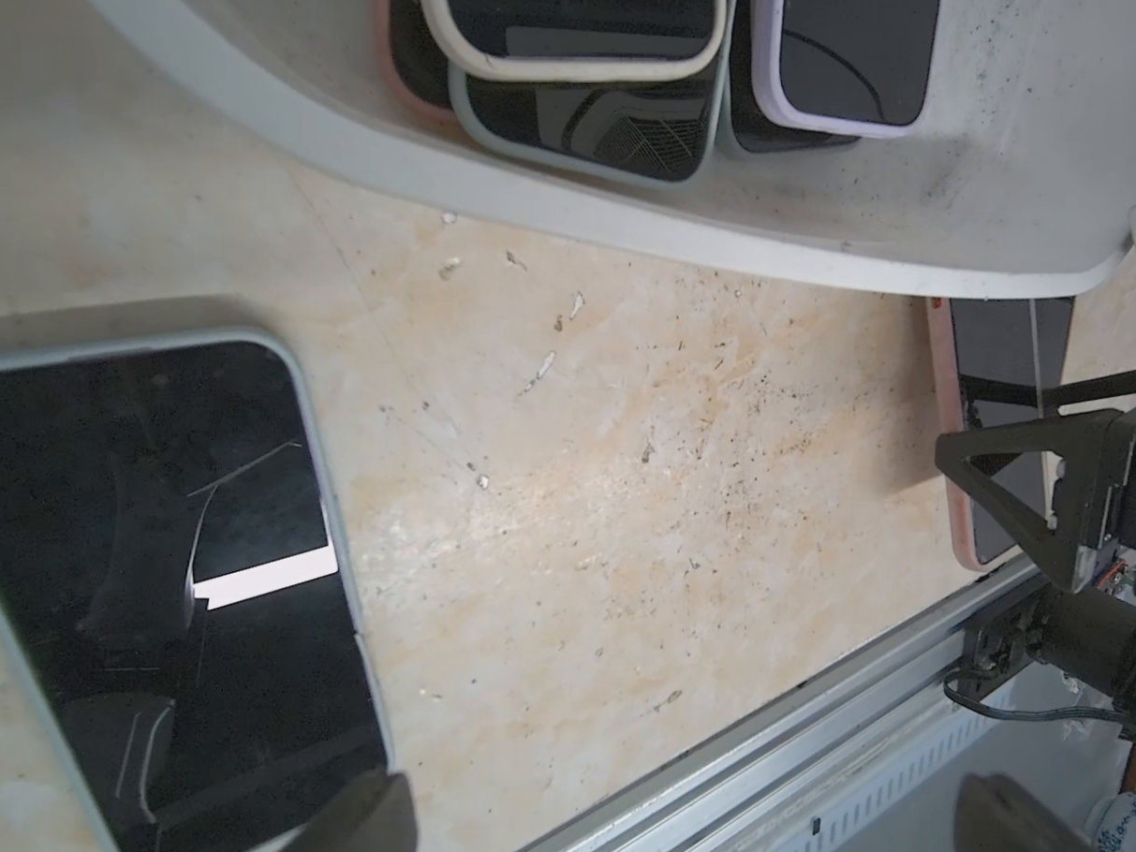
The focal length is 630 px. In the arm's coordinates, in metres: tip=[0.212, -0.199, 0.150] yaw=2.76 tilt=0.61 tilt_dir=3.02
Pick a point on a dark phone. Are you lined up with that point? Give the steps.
Dark phone: at (128, 476)
Where the gripper would land if it went straight down: (426, 485)
Error right in the picture ≈ -0.069 m
Error up in the picture ≈ 0.021 m
Picture right, in the arm's axes = (cos(yaw), sin(yaw)) = (cos(2.76), sin(2.76)) = (-0.928, 0.372)
Picture up, in the arm's axes = (-sin(yaw), cos(yaw)) = (-0.372, -0.928)
Move = error right · picture right + error up · picture up = -0.069 · (-0.928, 0.372) + 0.021 · (-0.372, -0.928) = (0.056, -0.045) m
Goal = tip + move = (0.212, -0.199) + (0.056, -0.045) = (0.268, -0.244) m
Length of the move = √(0.056² + (-0.045)²) = 0.072 m
Lined up (within 0.02 m)? 0.072 ≥ 0.02, so no
